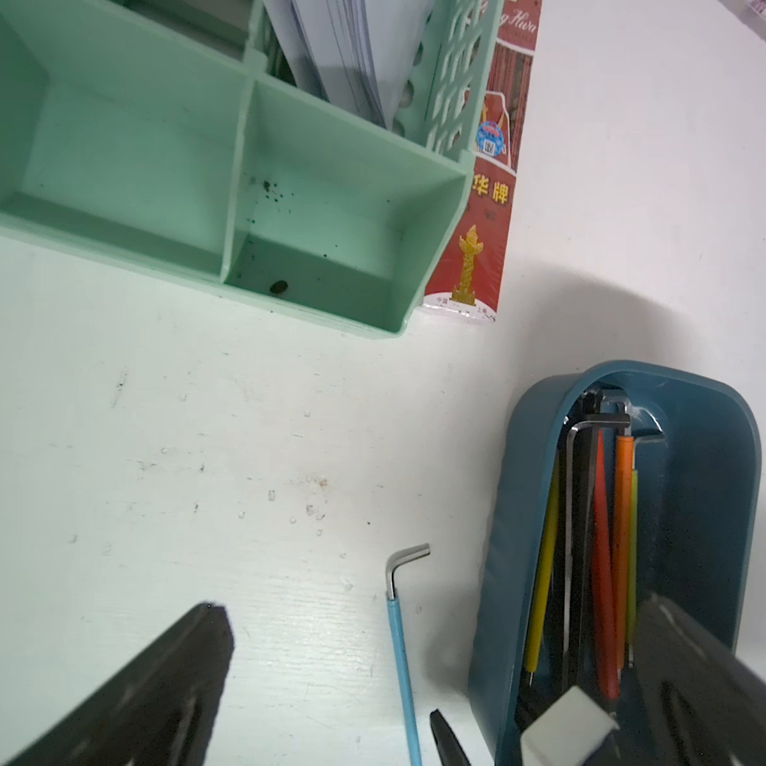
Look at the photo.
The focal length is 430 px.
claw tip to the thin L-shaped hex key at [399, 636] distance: 19.1 cm.
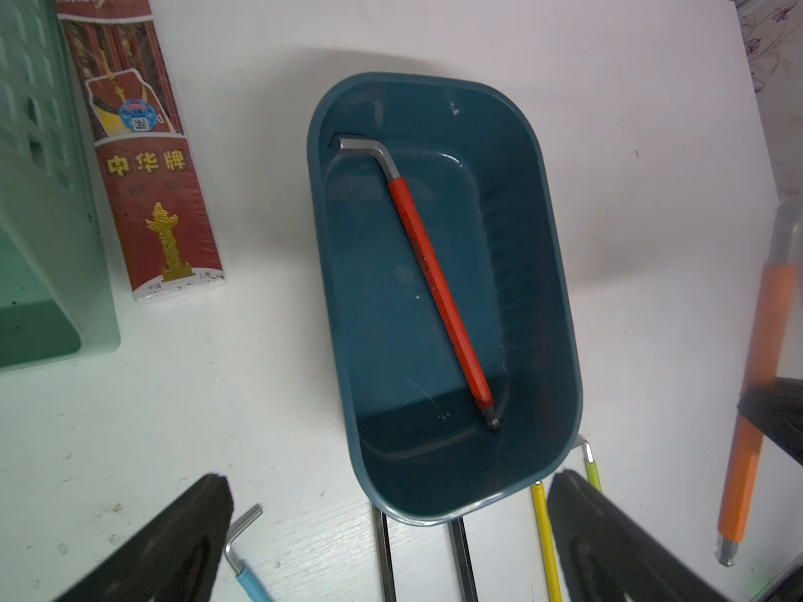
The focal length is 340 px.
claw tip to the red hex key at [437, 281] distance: 18.0 cm.
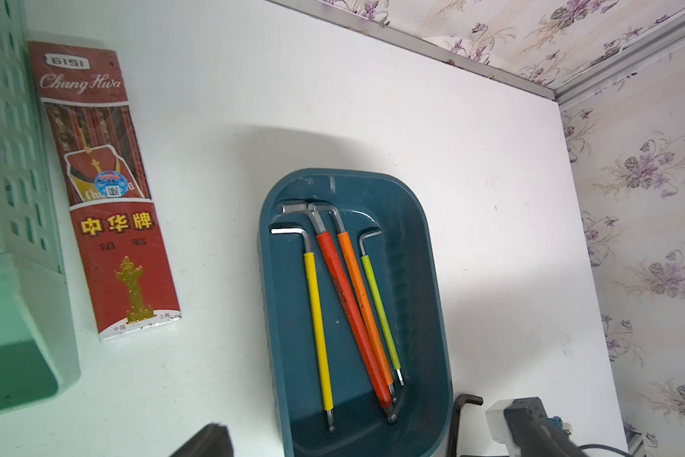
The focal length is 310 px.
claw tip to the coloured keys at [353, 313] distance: 22.1 cm.
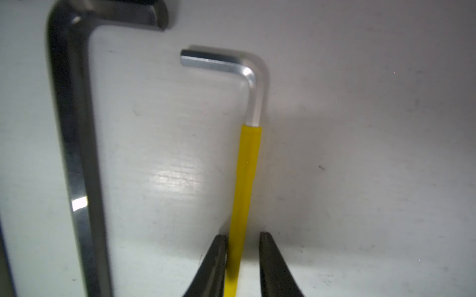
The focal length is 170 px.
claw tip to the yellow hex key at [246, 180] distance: 4.4 cm.
